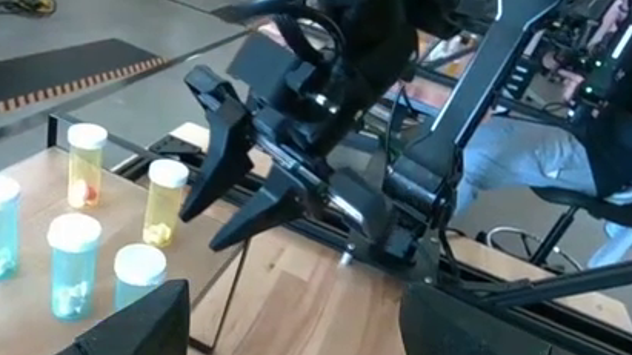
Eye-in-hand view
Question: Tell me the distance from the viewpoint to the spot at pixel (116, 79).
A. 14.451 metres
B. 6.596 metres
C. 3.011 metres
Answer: C

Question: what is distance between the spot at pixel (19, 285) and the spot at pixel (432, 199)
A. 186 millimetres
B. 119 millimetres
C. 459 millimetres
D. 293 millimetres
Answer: C

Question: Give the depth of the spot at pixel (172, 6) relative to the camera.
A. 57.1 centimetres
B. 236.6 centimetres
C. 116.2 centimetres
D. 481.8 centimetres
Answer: D

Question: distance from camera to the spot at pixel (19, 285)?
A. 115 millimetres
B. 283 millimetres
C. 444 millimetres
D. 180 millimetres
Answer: B

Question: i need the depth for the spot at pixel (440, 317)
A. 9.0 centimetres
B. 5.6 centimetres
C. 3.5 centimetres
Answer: A

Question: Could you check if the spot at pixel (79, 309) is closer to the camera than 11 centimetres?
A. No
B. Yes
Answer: A

